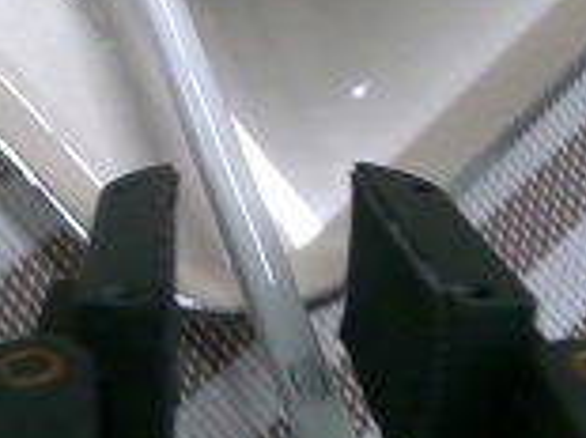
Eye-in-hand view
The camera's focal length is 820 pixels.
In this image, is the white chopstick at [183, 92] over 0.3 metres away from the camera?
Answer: no
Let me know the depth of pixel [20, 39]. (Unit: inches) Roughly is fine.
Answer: 5 inches
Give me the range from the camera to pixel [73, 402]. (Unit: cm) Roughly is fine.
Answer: 6 centimetres
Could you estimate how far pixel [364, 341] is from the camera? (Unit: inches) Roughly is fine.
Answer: 4 inches
